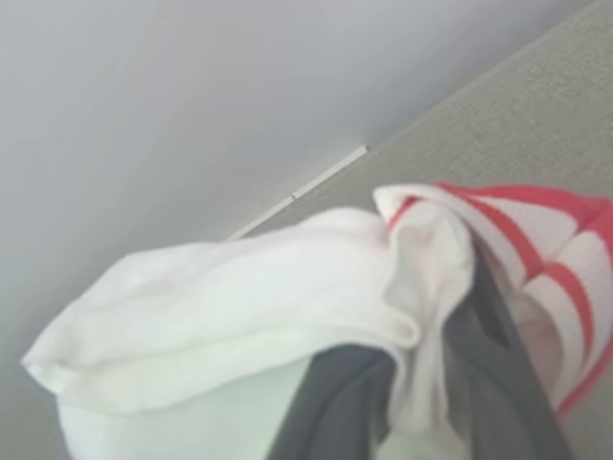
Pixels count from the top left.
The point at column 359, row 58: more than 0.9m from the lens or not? no
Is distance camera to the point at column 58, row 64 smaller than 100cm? yes
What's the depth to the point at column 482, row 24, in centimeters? 53.6
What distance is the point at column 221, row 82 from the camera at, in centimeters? 49.1
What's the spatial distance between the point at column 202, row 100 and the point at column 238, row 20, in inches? 3.0
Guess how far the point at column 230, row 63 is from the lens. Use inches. 18.9
